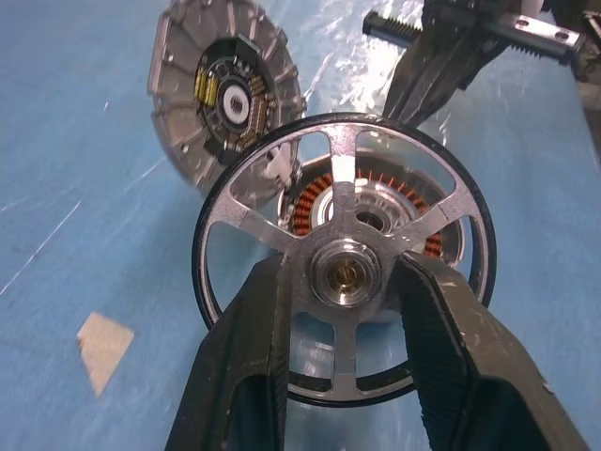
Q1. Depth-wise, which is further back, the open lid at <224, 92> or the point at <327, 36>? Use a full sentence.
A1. Depth comparison of the open lid at <224, 92> and the point at <327, 36>: the farther is the point at <327, 36>.

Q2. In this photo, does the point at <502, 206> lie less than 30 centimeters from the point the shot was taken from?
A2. Yep.

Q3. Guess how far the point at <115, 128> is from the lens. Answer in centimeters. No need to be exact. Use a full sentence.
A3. The point at <115, 128> sits 25 centimeters from the camera.

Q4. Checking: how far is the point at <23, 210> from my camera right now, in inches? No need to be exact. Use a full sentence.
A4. Seen from the camera, the point at <23, 210> lies at a depth of 8 inches.

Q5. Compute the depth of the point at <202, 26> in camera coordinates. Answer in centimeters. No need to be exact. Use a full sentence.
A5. The estimated depth of the point at <202, 26> from the camera is 14 centimeters.

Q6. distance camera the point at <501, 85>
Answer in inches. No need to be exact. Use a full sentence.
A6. The range from the camera to the point at <501, 85> is 13 inches.

